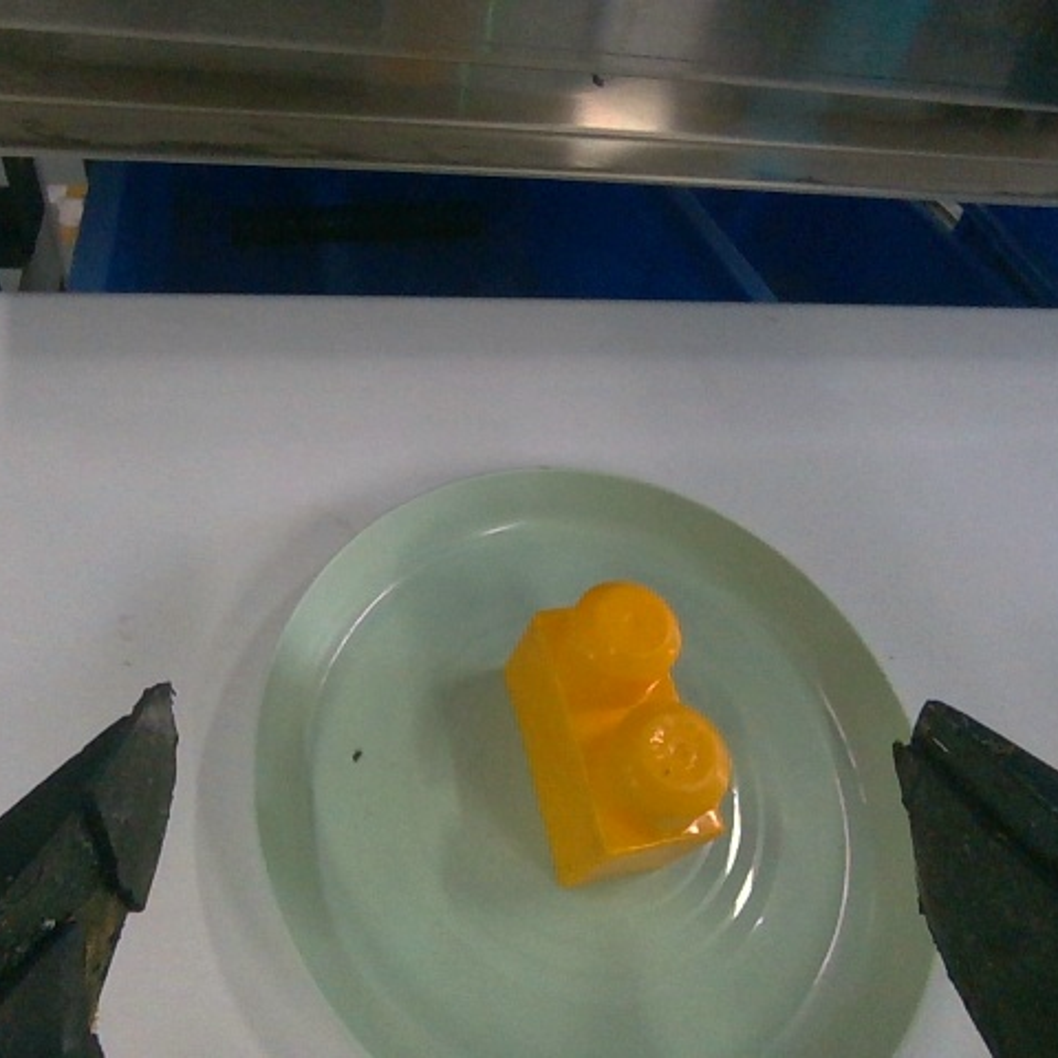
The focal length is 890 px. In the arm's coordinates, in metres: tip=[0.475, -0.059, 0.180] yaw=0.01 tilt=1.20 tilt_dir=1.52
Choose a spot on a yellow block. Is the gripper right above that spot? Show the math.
Yellow block: at (616, 739)
Spot straight below the gripper: (418, 999)
Error right in the picture ≈ 0.040 m
Error up in the picture ≈ 0.046 m
Picture right, in the arm's axes = (cos(yaw), sin(yaw)) = (cos(0.01), sin(0.01)) = (1.000, 0.010)
Picture up, in the arm's axes = (-sin(yaw), cos(yaw)) = (-0.010, 1.000)
Move = error right × picture right + error up × picture up = 0.040 × (1.000, 0.010) + 0.046 × (-0.010, 1.000) = (0.040, 0.046) m
Target = tip + move = (0.475, -0.059) + (0.040, 0.046) = (0.515, -0.013) m
Distance to move = √(0.040² + 0.046²) = 0.061 m
Lined up (within 0.02 m)? 0.061 ≥ 0.02, so no
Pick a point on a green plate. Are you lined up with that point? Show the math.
Green plate: at (391, 882)
Spot straight below the gripper: (418, 999)
Error right in the picture ≈ -0.007 m
Error up in the picture ≈ 0.025 m
Picture right, in the arm's axes = (cos(yaw), sin(yaw)) = (cos(0.01), sin(0.01)) = (1.000, 0.010)
Picture up, in the arm's axes = (-sin(yaw), cos(yaw)) = (-0.010, 1.000)
Move = error right × picture right + error up × picture up = -0.007 × (1.000, 0.010) + 0.025 × (-0.010, 1.000) = (-0.007, 0.025) m
Target = tip + move = (0.475, -0.059) + (-0.007, 0.025) = (0.468, -0.034) m
Distance to move = √((-0.007)² + 0.025²) = 0.026 m
Lined up (within 0.02 m)? 0.026 ≥ 0.02, so no
